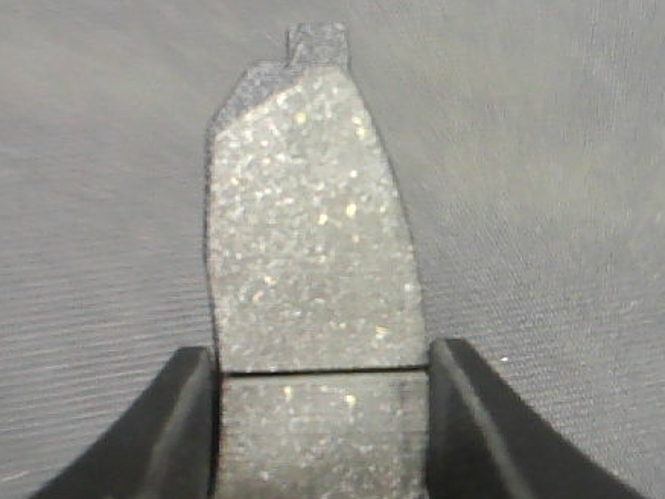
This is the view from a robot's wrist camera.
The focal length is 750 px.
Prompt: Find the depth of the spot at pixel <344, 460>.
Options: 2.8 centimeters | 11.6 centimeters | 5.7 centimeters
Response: 11.6 centimeters

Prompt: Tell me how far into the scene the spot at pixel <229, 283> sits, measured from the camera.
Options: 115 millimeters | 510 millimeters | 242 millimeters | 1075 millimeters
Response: 115 millimeters

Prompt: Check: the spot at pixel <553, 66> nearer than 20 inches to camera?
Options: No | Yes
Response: Yes

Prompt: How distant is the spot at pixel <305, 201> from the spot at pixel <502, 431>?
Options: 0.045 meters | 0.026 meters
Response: 0.045 meters

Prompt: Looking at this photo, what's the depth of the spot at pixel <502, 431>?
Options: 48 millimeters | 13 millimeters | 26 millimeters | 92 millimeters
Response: 92 millimeters

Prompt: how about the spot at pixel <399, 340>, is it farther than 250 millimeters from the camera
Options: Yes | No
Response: No

